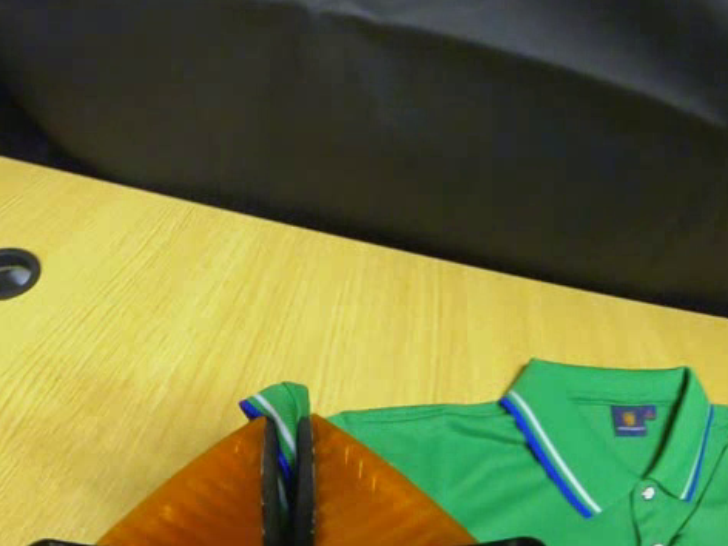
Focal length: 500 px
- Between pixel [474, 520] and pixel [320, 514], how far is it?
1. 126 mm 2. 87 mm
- 1. 126 mm
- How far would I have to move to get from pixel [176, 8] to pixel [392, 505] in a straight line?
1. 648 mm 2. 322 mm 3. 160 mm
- 2. 322 mm
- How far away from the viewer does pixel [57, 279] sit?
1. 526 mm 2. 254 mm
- 2. 254 mm
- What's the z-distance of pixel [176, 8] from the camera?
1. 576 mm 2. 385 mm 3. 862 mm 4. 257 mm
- 4. 257 mm
